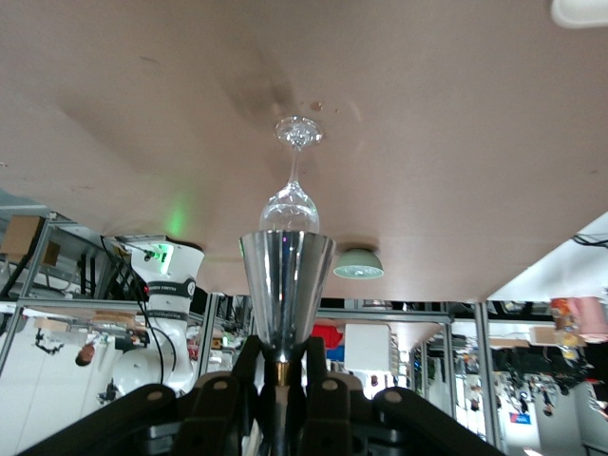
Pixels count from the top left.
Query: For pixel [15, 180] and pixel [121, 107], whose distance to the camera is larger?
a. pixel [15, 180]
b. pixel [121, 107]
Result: a. pixel [15, 180]
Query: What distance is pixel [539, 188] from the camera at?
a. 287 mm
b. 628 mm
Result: b. 628 mm
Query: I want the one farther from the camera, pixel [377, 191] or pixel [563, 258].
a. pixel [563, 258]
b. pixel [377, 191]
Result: a. pixel [563, 258]
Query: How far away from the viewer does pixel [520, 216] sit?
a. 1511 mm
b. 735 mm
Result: b. 735 mm
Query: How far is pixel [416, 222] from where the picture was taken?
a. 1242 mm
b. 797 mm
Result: b. 797 mm
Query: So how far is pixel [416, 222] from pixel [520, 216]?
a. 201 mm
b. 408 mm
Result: a. 201 mm
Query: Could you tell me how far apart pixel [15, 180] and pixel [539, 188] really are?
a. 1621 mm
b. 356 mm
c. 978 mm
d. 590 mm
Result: c. 978 mm
